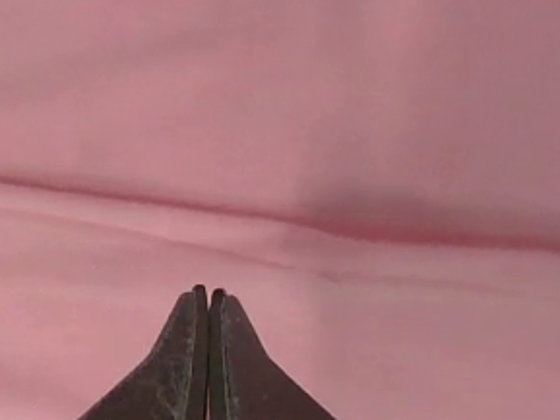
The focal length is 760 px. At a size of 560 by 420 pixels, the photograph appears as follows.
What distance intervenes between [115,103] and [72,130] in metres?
0.014

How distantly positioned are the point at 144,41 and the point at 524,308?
119 millimetres

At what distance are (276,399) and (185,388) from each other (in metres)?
0.012

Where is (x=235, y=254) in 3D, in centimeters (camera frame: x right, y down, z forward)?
(-1.2, 1.2, 20.3)

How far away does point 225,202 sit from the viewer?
200 millimetres

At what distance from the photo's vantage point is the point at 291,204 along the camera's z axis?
198mm

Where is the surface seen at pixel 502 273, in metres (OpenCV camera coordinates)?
(0.056, 0.016, 0.197)

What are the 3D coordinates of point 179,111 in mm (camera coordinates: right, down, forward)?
(-26, -26, 196)

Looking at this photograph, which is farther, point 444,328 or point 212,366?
point 444,328

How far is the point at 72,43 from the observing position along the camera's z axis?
19.4 centimetres

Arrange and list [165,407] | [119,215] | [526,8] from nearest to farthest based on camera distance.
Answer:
1. [165,407]
2. [526,8]
3. [119,215]

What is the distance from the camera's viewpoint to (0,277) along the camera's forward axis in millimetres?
211

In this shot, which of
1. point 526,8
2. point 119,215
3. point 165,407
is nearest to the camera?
point 165,407

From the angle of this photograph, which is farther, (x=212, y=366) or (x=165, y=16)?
(x=165, y=16)

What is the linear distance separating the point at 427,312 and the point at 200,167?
2.77 inches

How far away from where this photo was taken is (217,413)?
0.292 ft

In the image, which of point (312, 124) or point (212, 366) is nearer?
point (212, 366)

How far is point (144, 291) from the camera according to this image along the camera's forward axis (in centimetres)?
20.8

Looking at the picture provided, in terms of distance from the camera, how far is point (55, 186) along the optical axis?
20.4 cm

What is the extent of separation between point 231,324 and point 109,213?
0.088m

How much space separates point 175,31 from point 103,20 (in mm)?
19

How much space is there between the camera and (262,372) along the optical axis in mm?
103

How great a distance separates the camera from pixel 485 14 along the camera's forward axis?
7.22 inches
